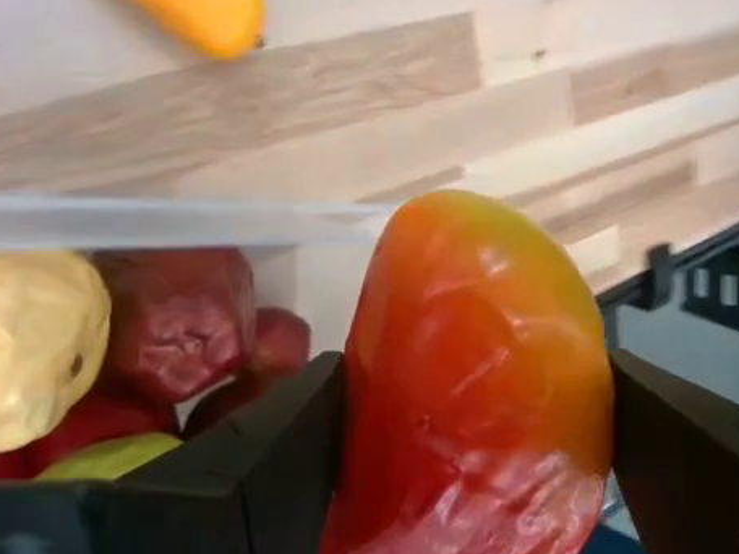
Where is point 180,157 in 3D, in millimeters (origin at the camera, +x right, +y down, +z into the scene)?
(-98, -63, 288)

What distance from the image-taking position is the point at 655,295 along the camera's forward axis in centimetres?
46.2

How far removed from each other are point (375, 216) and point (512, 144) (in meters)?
0.115

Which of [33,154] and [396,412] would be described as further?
[33,154]

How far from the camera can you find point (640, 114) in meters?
0.410

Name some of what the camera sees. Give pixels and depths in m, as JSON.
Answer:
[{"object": "red-and-orange mango", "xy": [472, 383], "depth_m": 0.087}, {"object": "bin", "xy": [149, 222], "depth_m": 0.289}]

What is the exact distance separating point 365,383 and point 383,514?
0.023m

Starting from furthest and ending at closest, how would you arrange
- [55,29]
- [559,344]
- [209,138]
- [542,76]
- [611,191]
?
[611,191] → [542,76] → [209,138] → [55,29] → [559,344]

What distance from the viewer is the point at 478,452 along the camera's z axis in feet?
0.288

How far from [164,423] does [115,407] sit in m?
0.021

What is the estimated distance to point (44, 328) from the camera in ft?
0.553

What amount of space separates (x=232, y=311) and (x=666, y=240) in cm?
41.1

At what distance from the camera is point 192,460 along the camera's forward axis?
64 mm

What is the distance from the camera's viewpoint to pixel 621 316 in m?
0.564

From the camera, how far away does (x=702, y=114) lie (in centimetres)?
44.2

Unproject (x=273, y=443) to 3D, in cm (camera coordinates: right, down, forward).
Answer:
(-1.3, 2.2, 7.1)

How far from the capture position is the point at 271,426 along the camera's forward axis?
0.074 meters
